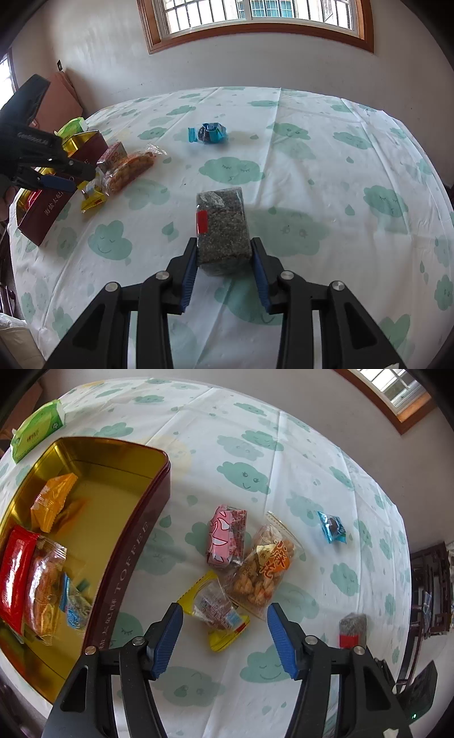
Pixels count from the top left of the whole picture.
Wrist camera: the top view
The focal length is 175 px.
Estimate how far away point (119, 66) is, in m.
1.058
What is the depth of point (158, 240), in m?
0.144
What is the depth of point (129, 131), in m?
0.327
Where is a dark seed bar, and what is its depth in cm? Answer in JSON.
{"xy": [222, 227], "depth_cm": 11.2}
